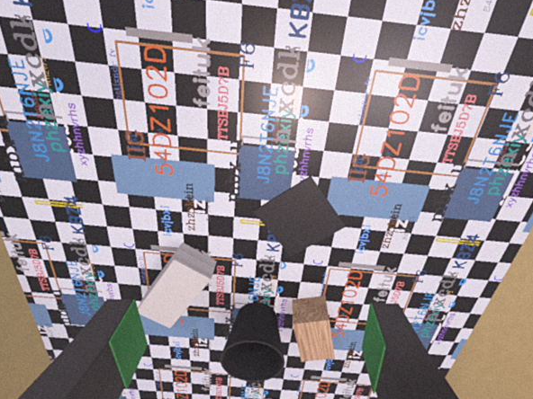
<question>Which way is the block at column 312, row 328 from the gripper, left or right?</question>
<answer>right</answer>
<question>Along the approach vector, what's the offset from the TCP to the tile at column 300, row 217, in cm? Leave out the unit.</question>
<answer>26.4</answer>
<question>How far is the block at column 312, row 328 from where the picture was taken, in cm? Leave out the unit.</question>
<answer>42.8</answer>
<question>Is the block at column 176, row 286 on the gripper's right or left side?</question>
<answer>left</answer>
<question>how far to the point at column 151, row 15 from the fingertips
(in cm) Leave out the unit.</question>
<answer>30.7</answer>
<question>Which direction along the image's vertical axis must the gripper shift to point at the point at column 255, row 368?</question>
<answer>down</answer>
